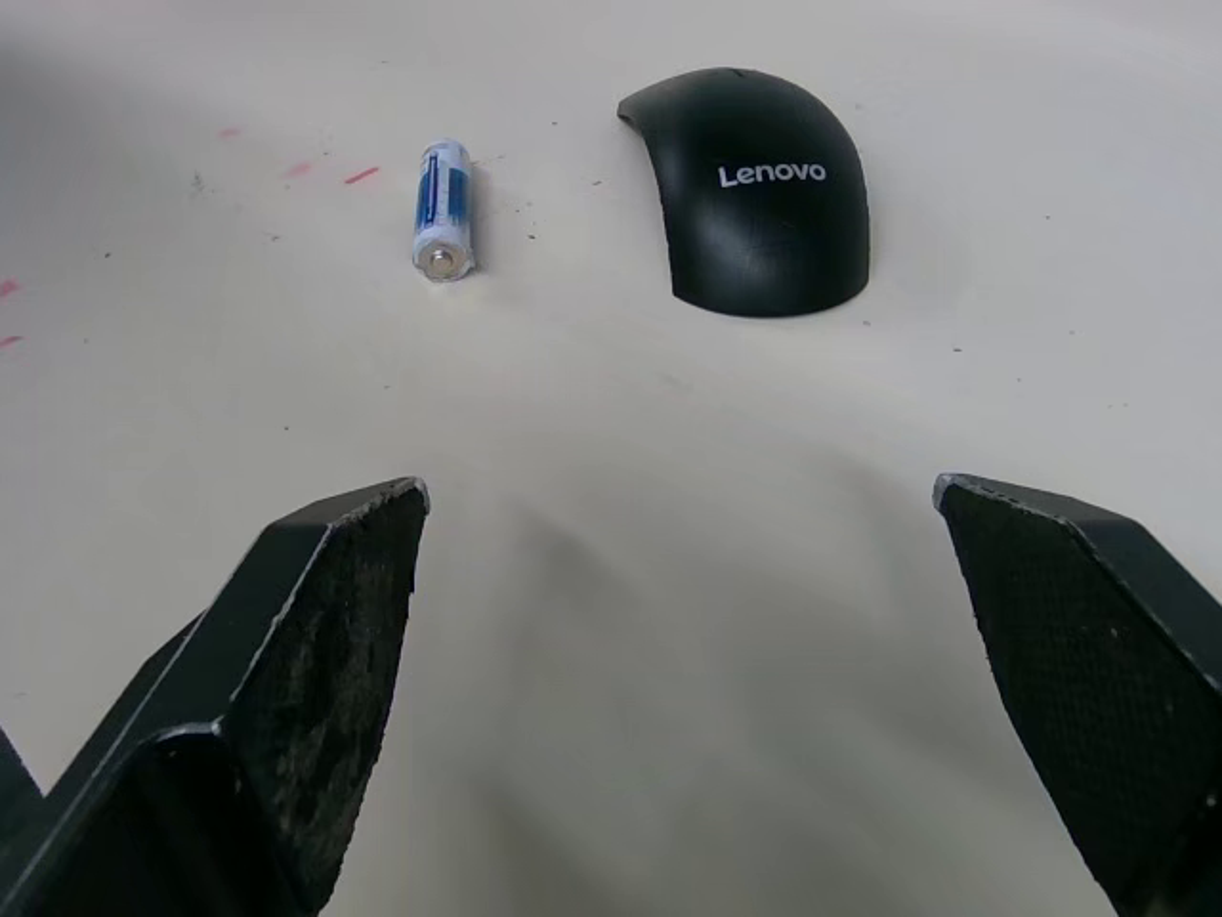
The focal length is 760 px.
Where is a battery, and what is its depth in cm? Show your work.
Location: (445, 207)
Endpoints: (415, 211), (470, 211)
Apparent size = 470 - 415 = 55 px
Actual size ≈ 1.3 cm
Depth = focal length * actual size / apparent size = 760 * 1.3 / 55 = 18.0 cm
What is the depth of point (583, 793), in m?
0.111
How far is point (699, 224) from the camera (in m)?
0.179
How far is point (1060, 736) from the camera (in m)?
0.075
